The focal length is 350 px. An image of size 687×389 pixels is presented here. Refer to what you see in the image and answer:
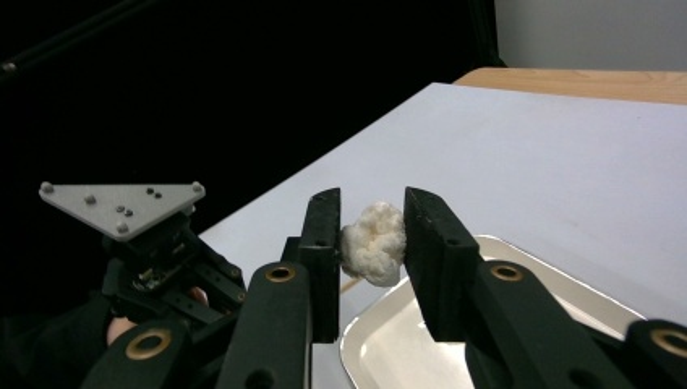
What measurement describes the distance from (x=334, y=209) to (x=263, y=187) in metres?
1.177

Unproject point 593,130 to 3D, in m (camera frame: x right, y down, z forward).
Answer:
(0.247, -0.063, 0.345)

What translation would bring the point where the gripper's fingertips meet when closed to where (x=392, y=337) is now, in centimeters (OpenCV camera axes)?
(2.8, 10.0, 14.7)

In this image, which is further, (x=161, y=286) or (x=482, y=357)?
(x=161, y=286)

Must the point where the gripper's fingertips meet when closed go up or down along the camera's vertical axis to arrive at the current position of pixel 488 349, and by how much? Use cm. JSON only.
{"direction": "down", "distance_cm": 2.1}

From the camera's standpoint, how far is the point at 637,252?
23.3 cm

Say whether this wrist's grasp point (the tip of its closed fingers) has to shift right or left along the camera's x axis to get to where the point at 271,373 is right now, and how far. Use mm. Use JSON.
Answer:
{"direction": "left", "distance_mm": 18}

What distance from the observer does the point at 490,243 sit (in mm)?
273

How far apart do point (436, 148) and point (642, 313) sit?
28.2 centimetres

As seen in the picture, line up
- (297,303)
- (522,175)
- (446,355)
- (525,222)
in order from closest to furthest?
1. (297,303)
2. (446,355)
3. (525,222)
4. (522,175)

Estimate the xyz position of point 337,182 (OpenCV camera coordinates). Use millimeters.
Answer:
(-7, -16, 491)

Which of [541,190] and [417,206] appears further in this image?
[541,190]

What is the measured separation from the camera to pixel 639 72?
1.339 ft

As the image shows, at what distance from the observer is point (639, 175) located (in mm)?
280

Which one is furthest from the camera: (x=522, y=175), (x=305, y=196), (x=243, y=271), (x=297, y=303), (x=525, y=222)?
(x=305, y=196)

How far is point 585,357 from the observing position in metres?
0.048

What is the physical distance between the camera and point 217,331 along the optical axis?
6.4 cm

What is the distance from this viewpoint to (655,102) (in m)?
0.343

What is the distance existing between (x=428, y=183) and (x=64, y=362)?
0.379 metres

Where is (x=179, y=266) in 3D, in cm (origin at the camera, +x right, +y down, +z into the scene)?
(-11.5, 5.1, 24.7)

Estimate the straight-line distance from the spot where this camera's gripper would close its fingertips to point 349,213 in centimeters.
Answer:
30.5

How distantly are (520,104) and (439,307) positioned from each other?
0.436 m

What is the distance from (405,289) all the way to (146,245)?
0.186 metres

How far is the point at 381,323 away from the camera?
0.272m

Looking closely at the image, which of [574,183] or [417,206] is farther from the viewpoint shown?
[574,183]

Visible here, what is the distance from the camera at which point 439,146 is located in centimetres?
44.8

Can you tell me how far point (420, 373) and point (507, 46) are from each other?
136.4 centimetres
